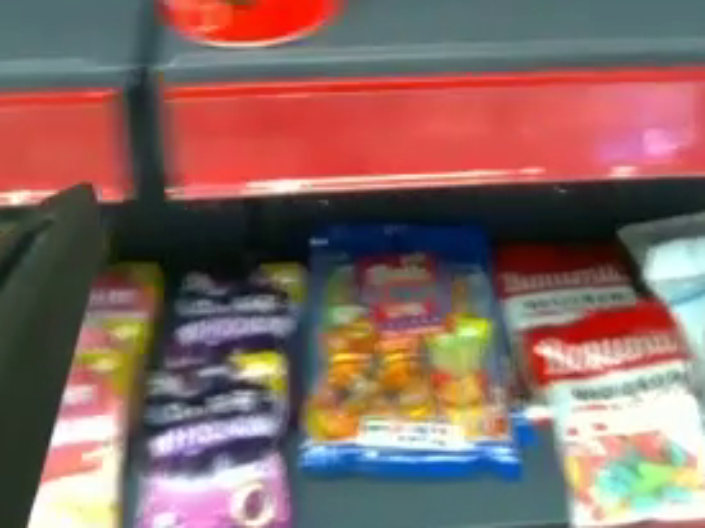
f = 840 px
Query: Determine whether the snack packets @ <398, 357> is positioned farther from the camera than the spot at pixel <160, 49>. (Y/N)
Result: Y.
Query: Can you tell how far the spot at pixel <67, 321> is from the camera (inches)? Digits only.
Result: 4.4
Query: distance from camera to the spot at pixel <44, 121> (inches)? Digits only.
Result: 11.1
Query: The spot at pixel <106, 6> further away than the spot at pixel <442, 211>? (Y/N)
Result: N.
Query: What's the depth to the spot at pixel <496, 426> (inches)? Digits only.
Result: 24.3
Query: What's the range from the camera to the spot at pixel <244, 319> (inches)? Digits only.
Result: 26.8
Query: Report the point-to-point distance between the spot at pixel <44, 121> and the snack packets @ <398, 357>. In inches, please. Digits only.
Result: 16.2
